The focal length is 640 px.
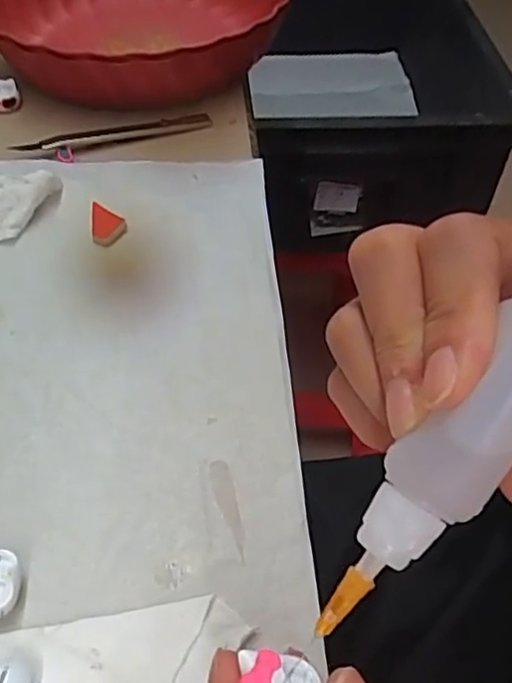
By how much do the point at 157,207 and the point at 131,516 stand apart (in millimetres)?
212

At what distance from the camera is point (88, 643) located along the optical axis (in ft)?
0.75

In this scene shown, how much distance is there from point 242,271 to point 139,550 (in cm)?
17.2

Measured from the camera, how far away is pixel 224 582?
0.820 feet

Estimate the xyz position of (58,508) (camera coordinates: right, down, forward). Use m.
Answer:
(-0.087, 0.073, 0.270)

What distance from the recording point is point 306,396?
41.75 inches

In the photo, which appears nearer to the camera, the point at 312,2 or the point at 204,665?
the point at 204,665

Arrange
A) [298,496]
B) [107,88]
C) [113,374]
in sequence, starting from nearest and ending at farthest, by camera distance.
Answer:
[298,496]
[113,374]
[107,88]

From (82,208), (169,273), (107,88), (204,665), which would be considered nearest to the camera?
(204,665)

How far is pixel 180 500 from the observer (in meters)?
0.27

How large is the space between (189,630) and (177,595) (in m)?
0.02

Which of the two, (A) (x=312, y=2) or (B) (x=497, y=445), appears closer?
(B) (x=497, y=445)

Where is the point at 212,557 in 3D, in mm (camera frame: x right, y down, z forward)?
(-18, 89, 257)

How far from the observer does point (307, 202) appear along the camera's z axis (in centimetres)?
69.2

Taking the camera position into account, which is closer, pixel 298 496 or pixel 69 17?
pixel 298 496

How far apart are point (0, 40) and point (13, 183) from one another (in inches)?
5.46

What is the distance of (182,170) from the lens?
44.0 cm

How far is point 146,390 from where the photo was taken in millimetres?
310

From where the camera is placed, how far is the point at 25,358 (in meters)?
0.32

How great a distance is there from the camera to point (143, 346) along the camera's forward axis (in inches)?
12.85

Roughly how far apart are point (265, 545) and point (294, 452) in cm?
4.6

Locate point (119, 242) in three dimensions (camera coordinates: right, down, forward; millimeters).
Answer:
(-83, -60, 387)

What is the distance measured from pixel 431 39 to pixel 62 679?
0.99 meters
